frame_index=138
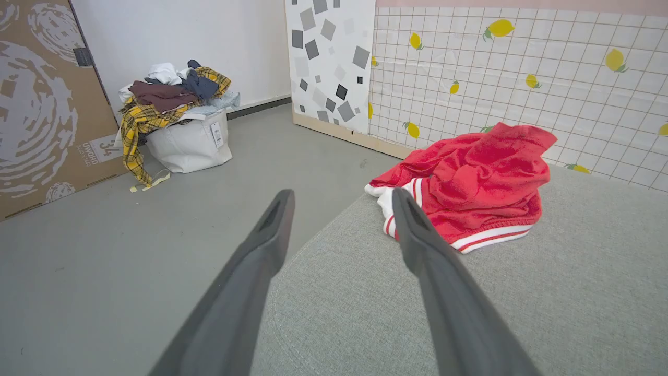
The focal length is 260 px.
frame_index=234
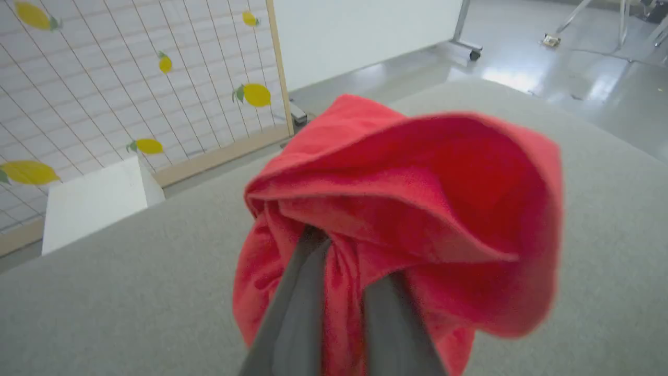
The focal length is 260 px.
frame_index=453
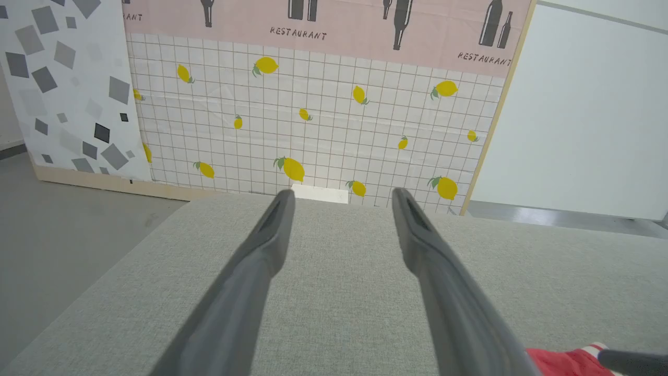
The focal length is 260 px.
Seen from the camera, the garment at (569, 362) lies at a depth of twenty-two centimetres.
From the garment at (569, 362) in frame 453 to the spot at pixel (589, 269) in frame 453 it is twenty-one centimetres.
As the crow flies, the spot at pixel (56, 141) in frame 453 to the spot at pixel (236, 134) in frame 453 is seventy-seven centimetres.
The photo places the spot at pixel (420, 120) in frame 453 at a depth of eighty-nine centimetres.
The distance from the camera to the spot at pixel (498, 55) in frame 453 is seventy-nine centimetres.
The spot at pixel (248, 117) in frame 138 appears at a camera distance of one hundred ninety-one centimetres.
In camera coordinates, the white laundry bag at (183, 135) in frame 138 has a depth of one hundred nine centimetres.
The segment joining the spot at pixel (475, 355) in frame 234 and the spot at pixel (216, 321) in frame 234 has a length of twenty-one centimetres.
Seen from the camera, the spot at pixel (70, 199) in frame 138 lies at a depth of one hundred seven centimetres.
